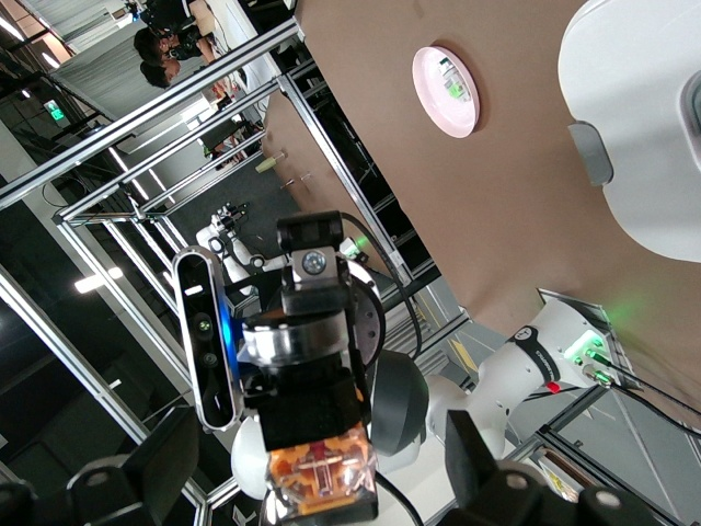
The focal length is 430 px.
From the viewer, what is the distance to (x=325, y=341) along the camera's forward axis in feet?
0.684

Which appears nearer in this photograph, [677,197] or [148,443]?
[148,443]

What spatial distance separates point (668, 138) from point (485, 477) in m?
0.325

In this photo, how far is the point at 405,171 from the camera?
49.95 inches

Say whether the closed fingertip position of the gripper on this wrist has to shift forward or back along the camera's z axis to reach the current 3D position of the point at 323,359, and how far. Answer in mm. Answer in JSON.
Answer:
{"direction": "forward", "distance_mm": 47}

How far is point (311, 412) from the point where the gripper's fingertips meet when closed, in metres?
0.046

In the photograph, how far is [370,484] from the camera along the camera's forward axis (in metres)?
0.211

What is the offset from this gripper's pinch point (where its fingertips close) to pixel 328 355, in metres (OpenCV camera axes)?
(-0.002, -0.014, 0.048)

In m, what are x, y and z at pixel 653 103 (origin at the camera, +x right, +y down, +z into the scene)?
(0.223, -0.120, 0.311)

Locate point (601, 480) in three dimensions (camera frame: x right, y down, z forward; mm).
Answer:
(876, 760, 1478)

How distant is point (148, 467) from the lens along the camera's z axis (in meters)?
0.114

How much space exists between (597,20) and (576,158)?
35.7 cm

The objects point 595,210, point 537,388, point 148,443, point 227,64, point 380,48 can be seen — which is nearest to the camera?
point 148,443

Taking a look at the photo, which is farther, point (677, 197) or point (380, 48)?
point (380, 48)

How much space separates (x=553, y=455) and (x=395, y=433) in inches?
61.00

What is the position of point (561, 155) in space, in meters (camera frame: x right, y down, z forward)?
(0.326, -0.172, 0.660)

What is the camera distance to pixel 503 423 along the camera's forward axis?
83.2 centimetres

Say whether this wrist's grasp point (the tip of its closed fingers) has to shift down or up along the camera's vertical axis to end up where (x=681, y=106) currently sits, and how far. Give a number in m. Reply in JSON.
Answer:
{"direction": "up", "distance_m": 0.171}

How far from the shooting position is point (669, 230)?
14.25 inches

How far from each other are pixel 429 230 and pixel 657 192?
41.03 inches

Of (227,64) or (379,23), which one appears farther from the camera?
(227,64)

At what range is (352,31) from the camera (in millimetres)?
1028

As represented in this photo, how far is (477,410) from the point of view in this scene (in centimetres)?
83.3

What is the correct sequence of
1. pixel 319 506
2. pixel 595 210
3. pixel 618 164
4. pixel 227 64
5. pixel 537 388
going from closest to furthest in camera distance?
pixel 319 506, pixel 618 164, pixel 595 210, pixel 537 388, pixel 227 64

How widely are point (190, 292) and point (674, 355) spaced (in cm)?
79.6

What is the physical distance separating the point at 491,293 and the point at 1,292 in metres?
1.431

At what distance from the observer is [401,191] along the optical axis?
1.415m
